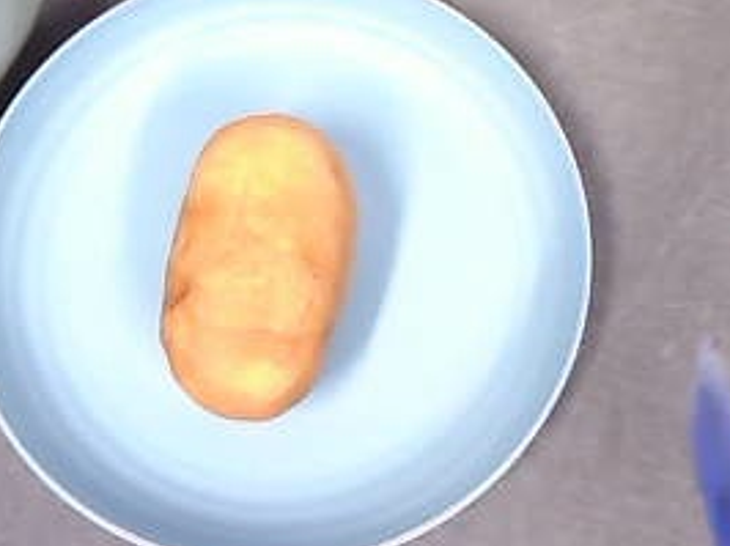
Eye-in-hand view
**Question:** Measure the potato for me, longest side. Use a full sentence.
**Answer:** Judging from the image, the potato is about 9.0 centimeters long.

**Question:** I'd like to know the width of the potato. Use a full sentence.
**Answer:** To fit around the potato, the fingers should spread 5.4 centimeters.

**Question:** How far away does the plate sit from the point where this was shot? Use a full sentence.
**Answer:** The plate appears at a camera distance of 41.6 centimeters.

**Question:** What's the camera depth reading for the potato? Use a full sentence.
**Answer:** The depth of the potato is 35.5 centimeters.

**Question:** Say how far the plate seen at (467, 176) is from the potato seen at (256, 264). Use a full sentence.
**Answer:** Going straight from the plate to the potato covers 9.5 centimeters.

